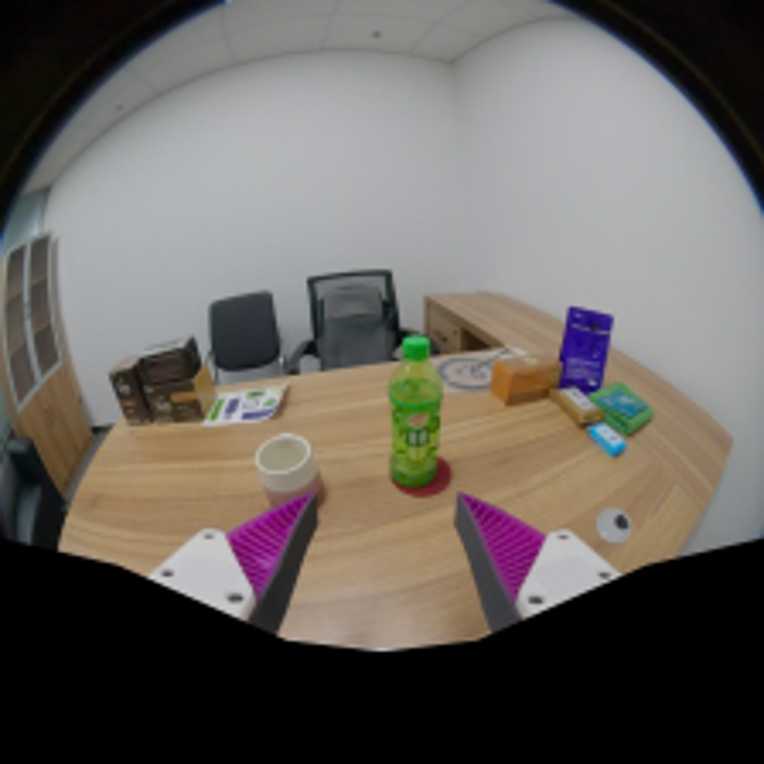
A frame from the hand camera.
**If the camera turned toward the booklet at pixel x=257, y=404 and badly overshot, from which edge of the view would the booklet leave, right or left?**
right

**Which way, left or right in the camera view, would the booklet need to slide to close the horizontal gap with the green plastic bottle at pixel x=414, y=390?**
right

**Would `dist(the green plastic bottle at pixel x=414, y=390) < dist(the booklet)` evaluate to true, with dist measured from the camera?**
yes

